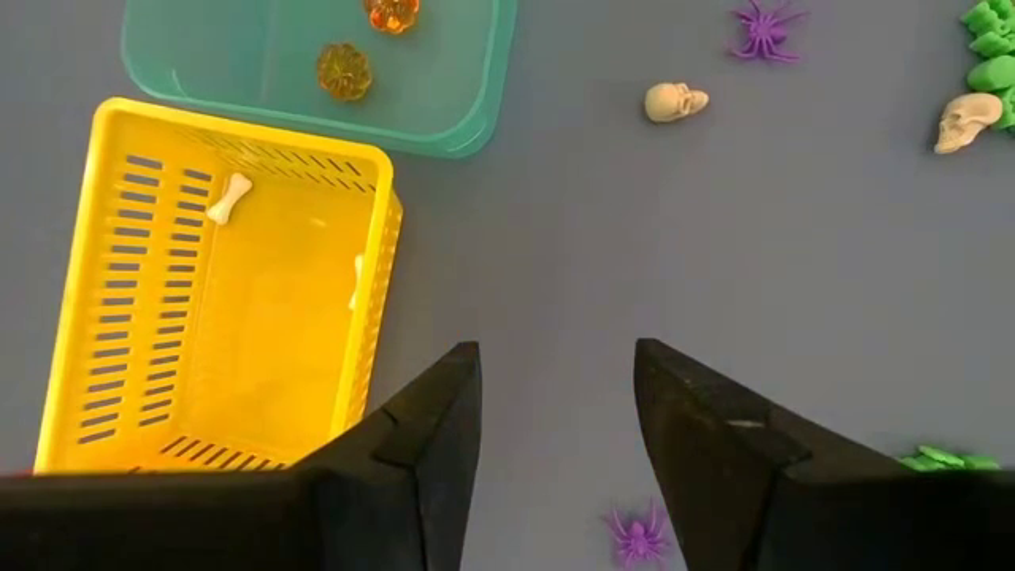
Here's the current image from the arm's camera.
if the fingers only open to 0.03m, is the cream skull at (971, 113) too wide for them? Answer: no
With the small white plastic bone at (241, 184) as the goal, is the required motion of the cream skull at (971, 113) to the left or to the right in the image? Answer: left
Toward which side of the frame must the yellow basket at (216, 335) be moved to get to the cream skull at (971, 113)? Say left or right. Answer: right
